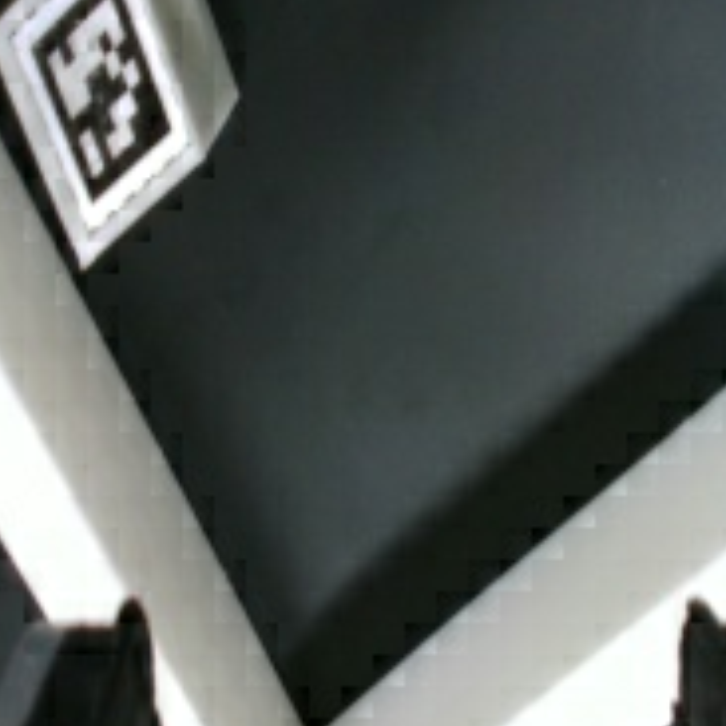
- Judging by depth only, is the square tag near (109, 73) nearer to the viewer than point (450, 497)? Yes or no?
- Yes.
